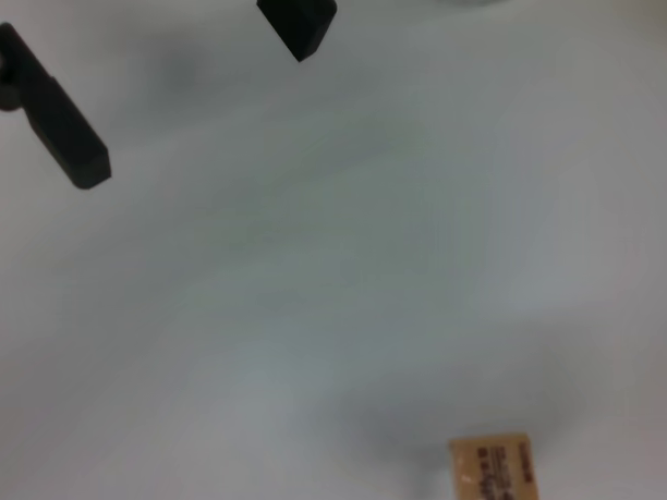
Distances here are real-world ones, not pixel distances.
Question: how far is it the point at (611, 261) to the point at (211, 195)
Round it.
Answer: 15 cm

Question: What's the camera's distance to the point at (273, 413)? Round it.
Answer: 23 cm

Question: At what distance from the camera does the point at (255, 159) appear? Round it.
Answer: 25 cm

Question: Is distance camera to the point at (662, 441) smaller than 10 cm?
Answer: no

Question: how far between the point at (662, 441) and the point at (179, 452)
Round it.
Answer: 16 cm

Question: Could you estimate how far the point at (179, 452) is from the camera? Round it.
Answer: 23 cm

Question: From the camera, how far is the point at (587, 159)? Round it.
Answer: 25 cm

